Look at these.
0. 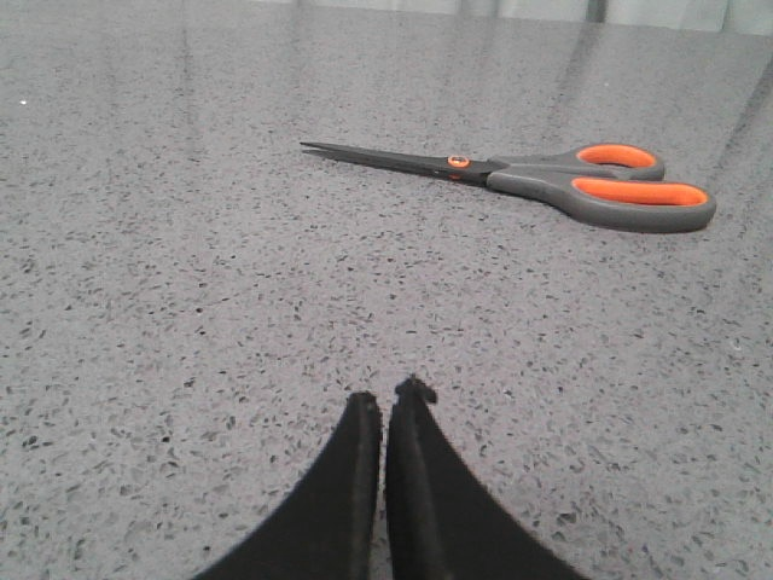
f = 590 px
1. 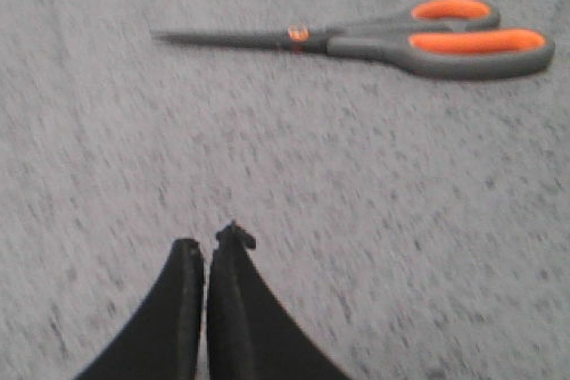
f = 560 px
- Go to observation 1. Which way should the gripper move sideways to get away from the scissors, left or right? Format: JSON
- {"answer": "left"}
